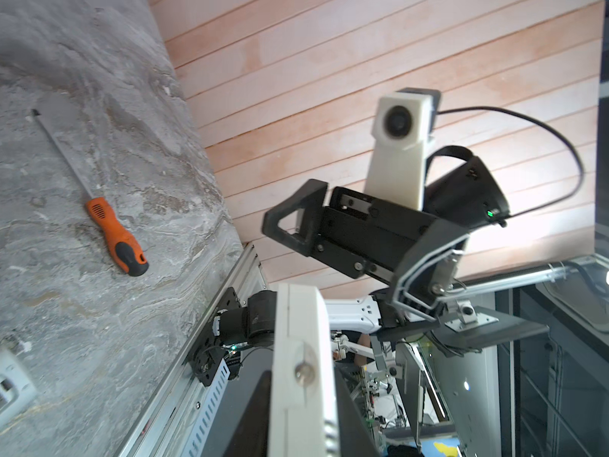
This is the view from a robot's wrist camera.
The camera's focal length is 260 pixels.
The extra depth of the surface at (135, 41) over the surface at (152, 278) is 98 millimetres.
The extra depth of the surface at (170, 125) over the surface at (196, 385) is 107 millimetres.
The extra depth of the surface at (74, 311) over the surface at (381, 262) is 45 millimetres.
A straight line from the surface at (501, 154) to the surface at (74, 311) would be 892 millimetres long.
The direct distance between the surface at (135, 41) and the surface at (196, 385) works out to 581 millimetres.
